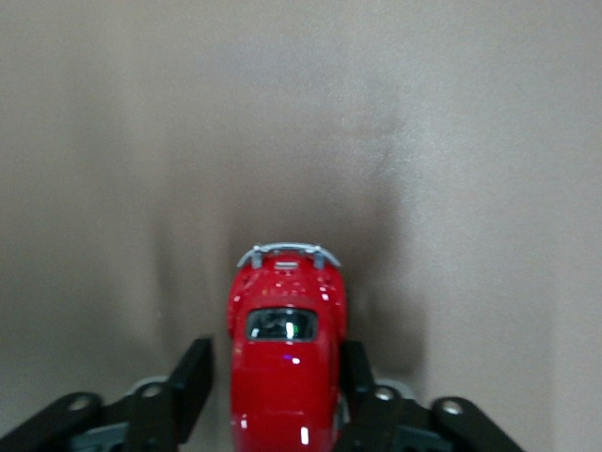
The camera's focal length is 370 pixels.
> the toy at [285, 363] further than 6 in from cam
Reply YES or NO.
NO
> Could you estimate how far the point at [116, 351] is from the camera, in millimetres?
164
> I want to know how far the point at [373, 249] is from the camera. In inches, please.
6.0
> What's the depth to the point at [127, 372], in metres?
0.164
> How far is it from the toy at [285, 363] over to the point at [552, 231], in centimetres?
11.9
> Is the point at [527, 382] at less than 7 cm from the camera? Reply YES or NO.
NO
